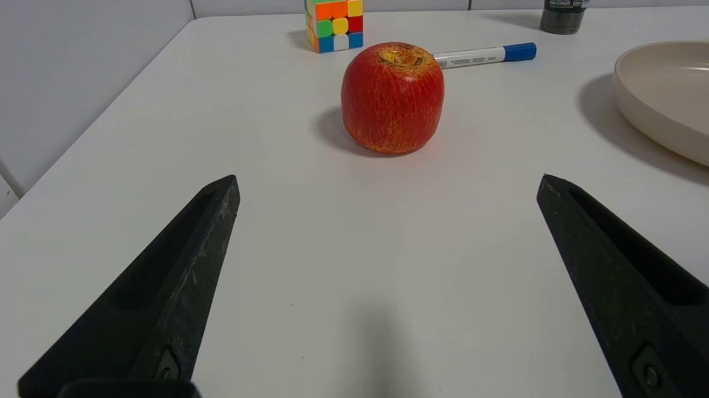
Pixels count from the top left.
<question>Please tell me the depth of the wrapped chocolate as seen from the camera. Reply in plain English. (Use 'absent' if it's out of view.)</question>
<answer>absent</answer>
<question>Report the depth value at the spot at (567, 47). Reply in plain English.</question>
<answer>The z-distance from the camera to the spot at (567, 47) is 0.491 metres.</answer>
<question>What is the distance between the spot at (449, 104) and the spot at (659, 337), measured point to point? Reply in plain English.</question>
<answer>Between the spot at (449, 104) and the spot at (659, 337), the distance is 0.333 metres.</answer>
